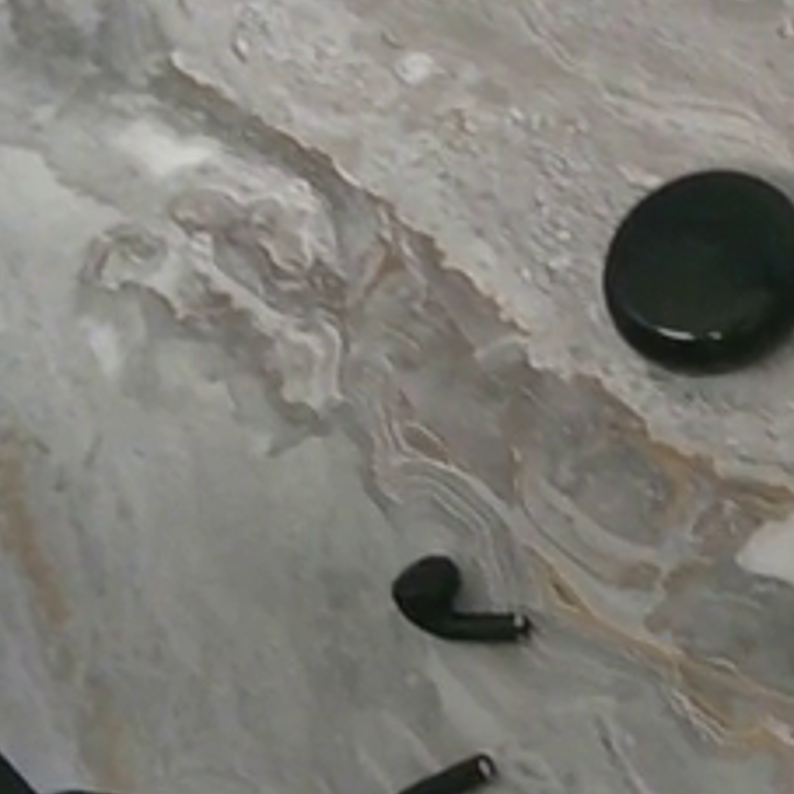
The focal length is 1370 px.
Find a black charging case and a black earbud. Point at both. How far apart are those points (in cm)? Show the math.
Black charging case: at (711, 274), depth ~ 30.3 cm
Black earbud: at (431, 589), depth ~ 30.6 cm
Difference in the image plane ~ 9.4 cm
Depth difference = 30.6 - 30.3 = 0.3 cm
Total distance = sqrt(difference in the image plane**2 + depth difference**2) = sqrt(9.4**2 + 0.3**2) = 9.4 cm
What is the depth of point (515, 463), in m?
0.321
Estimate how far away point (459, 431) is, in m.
0.329
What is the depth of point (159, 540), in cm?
34.4
